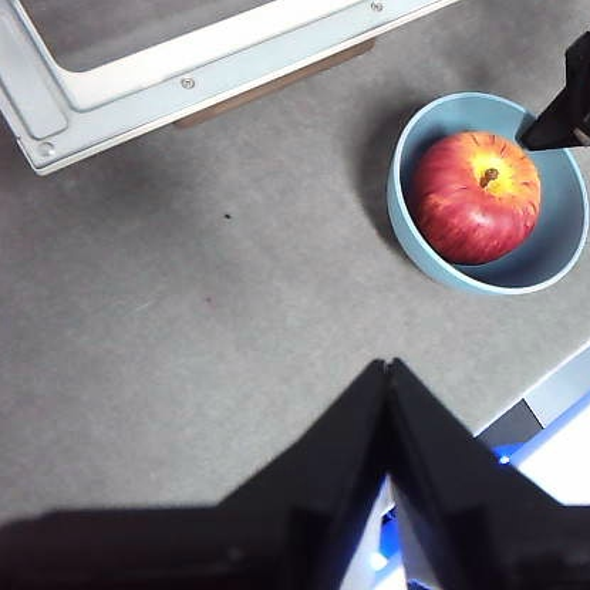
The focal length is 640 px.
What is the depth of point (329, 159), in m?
0.396
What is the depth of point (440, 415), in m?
0.103
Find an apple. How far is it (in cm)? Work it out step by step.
Position in the image: (475, 199)
Endpoints: (475, 132), (475, 263)
Span in pixels = 263 − 132 = 131 px
Physical span ≈ 7.3 cm
Distance = focal length × physical span ÷ span in pixels = 640 × 7.3 ÷ 131 = 35.7 cm
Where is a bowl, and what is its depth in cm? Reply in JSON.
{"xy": [548, 255], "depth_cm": 37.8}
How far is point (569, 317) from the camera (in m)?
0.413
